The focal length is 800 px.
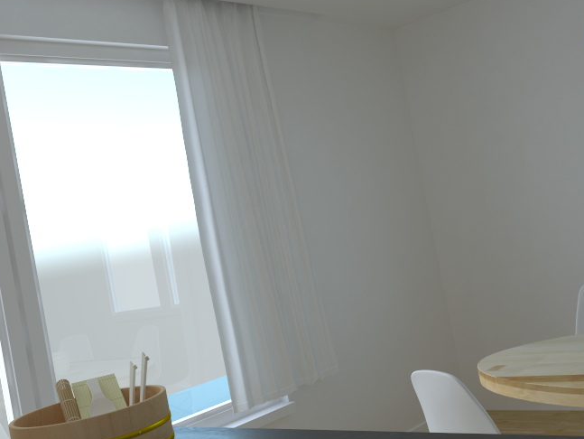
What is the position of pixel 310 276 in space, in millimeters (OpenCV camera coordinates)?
(106, 317, 4436)

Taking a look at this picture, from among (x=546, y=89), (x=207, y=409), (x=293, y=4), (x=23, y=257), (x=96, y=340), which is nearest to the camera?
(x=23, y=257)

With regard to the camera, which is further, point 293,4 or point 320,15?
point 320,15

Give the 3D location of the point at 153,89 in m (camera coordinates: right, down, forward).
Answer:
(-0.70, -0.66, 4.05)

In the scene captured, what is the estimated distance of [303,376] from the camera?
4.25 m

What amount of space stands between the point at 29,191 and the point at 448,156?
116 inches

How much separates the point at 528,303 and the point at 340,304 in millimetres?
1310

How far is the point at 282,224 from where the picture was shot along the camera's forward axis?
14.2 feet

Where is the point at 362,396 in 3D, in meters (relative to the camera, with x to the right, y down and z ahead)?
(0.42, 1.04, 4.73)

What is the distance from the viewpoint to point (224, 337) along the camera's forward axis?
3.96 m

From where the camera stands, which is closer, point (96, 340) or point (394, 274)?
point (96, 340)

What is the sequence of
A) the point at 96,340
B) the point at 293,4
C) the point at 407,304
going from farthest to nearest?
the point at 407,304, the point at 293,4, the point at 96,340

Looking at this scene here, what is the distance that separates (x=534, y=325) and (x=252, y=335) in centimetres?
209

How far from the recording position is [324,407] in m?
4.47

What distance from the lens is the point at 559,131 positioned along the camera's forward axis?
4.86 metres

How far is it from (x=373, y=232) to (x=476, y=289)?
0.89 meters

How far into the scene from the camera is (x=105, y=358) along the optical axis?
362cm

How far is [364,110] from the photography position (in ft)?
17.0

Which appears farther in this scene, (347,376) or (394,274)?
(394,274)

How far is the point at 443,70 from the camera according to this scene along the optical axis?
536 centimetres

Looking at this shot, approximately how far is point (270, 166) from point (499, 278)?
1.87 m

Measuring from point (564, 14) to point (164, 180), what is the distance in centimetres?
262

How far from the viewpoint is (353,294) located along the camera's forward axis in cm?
481
